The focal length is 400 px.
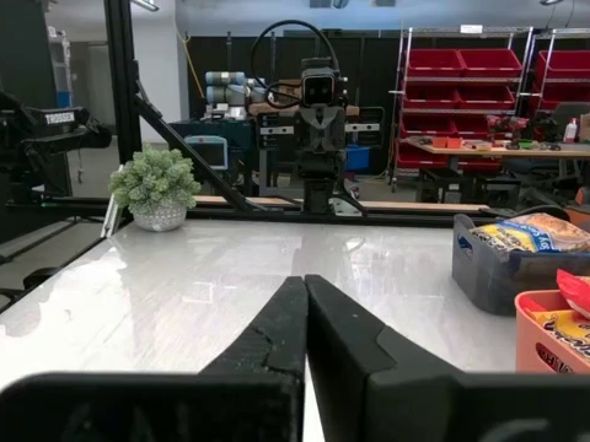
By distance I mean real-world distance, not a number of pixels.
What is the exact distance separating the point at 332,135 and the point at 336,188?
235 mm

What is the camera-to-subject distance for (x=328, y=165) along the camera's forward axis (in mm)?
718

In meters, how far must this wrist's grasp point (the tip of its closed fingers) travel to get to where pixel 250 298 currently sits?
0.373

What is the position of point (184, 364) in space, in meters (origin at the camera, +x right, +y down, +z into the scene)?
(-0.100, 0.129, 0.350)

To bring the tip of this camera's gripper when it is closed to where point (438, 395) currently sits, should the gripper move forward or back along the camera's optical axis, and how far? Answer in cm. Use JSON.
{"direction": "back", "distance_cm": 6.9}

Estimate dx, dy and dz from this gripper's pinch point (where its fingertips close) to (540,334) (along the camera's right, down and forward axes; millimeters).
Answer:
(173, 62, 187)

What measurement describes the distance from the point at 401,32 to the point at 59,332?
4.291 metres

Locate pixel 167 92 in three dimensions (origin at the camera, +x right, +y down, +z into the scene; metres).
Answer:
(-1.413, -1.421, 4.276)

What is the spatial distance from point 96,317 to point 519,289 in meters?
0.458

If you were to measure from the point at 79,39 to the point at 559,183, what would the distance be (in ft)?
13.695

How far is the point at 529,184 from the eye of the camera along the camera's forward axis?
318.3 cm

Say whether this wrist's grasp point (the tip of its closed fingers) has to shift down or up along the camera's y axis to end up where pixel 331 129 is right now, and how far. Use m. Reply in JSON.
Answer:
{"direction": "up", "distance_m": 0.145}

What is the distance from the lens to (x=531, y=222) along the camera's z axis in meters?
0.507

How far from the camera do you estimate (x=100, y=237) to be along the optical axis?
64.4 centimetres

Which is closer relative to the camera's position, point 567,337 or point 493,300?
point 567,337

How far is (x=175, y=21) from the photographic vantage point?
410.6 centimetres

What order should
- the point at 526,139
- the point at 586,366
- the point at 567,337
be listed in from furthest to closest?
the point at 526,139
the point at 567,337
the point at 586,366

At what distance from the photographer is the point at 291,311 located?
0.264 ft

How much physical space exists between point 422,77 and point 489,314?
387.1 cm

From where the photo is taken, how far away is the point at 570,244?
44.5cm

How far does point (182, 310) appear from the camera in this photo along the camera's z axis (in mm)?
439

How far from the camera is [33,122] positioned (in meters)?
0.653

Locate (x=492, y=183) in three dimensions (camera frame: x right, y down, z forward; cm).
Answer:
(136.2, -26.1, 286.8)

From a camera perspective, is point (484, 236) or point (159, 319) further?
point (484, 236)

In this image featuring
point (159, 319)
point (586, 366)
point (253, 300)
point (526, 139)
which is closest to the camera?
point (586, 366)

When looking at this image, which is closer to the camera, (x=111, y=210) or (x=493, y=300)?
(x=493, y=300)

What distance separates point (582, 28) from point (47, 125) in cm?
484.0
